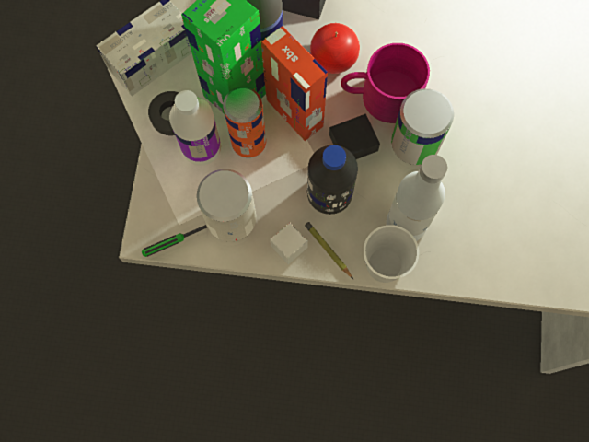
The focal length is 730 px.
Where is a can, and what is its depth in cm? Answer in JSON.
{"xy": [245, 122], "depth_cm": 97.1}
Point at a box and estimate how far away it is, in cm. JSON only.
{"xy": [294, 83], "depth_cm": 96.3}
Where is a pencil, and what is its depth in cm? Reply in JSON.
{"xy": [328, 249], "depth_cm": 104.6}
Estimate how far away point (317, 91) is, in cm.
97.6
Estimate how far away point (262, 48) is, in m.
0.97
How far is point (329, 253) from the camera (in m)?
1.05
